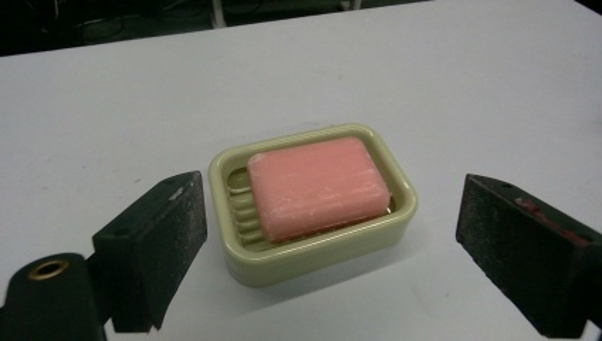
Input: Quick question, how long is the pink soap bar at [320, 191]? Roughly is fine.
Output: about 7 cm
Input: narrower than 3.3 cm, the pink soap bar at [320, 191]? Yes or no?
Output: no
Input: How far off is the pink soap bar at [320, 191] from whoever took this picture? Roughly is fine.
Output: about 17 cm
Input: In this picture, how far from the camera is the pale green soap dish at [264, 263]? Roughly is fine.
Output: about 16 cm
